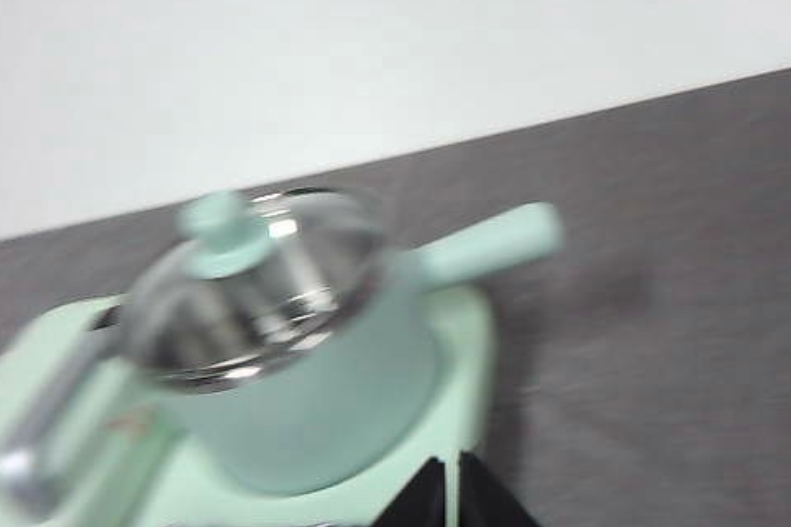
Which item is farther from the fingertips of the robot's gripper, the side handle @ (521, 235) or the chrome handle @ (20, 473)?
the chrome handle
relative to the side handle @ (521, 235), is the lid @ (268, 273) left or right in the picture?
left
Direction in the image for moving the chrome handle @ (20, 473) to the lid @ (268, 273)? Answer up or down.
up
